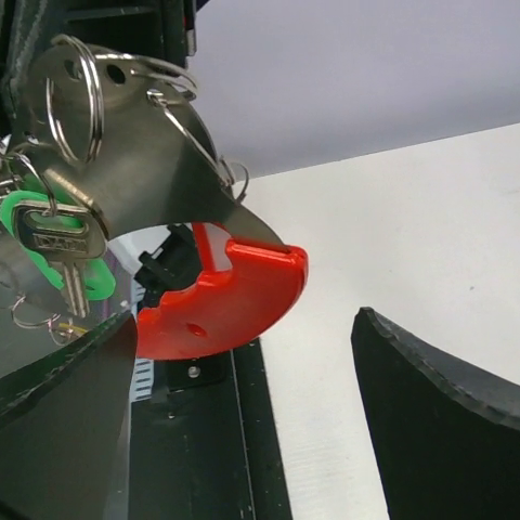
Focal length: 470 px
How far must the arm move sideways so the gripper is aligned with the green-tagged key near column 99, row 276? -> 4.2 centimeters left
